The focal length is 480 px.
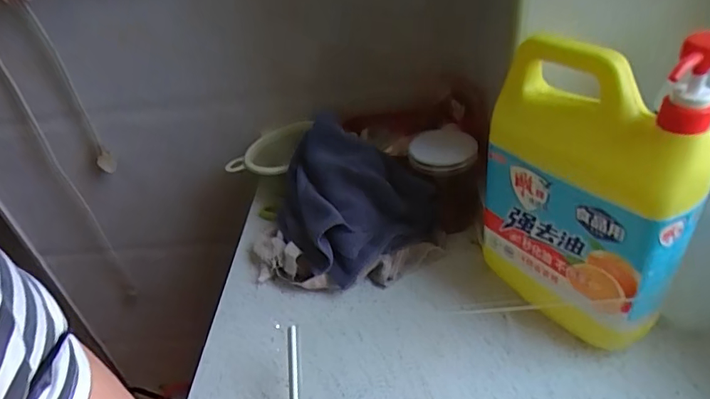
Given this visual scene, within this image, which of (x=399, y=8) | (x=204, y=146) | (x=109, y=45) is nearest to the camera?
(x=399, y=8)

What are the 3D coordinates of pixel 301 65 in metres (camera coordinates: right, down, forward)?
(-0.098, -0.247, 0.885)

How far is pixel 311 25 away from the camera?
73.3 cm

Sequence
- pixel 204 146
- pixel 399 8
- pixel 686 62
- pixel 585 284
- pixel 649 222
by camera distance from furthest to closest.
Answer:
pixel 204 146
pixel 399 8
pixel 585 284
pixel 649 222
pixel 686 62

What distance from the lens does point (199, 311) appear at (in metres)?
1.022

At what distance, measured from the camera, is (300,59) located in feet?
2.843

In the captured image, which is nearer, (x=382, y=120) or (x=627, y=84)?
(x=627, y=84)

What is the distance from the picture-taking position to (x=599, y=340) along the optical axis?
0.461 metres

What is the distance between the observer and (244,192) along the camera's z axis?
0.863 meters

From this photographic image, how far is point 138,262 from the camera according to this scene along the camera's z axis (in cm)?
95.7

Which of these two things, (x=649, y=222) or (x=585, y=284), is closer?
(x=649, y=222)

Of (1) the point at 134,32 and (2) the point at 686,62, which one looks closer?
(2) the point at 686,62

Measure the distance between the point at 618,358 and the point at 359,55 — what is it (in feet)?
2.098

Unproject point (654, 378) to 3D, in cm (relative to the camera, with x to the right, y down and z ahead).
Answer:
(27.2, 16.3, 43.7)

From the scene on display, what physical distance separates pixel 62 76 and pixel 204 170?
25.3 centimetres

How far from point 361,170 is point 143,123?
1.370 feet

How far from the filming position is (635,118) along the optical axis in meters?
0.359

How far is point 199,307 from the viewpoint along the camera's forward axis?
1.019 metres

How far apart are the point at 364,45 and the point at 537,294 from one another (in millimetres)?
543

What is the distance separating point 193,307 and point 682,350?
868 millimetres

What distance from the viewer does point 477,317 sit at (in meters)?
0.522

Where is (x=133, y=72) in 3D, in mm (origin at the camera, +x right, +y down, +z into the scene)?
(-340, -196, 739)

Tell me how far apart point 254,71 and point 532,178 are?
0.450 meters
